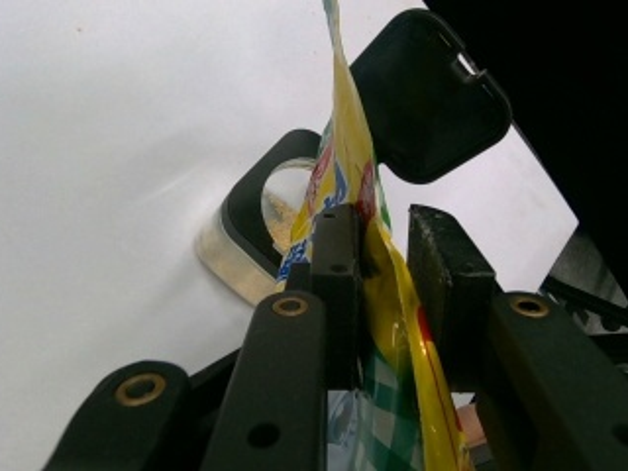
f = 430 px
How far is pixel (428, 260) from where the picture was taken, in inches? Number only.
3.5
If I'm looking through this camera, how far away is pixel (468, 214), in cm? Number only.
38.1
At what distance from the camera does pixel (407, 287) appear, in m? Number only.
0.089
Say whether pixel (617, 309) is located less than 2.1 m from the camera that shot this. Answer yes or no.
Yes.
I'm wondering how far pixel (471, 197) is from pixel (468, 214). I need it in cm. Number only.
2.0
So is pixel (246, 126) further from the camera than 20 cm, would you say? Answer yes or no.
Yes.
